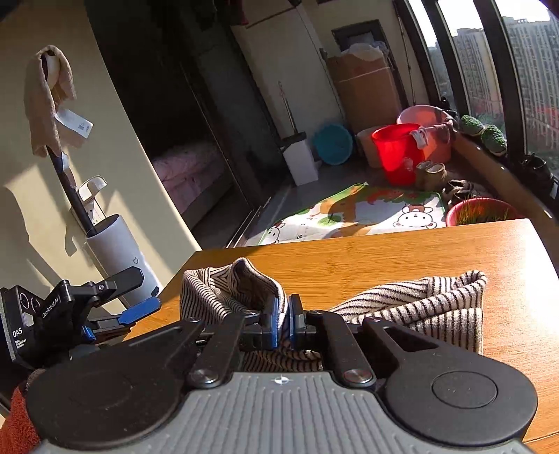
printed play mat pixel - (367, 210)
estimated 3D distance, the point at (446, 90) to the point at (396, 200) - 1.2 m
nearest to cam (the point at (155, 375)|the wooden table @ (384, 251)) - The point at (155, 375)
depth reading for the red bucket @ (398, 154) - 1.4 m
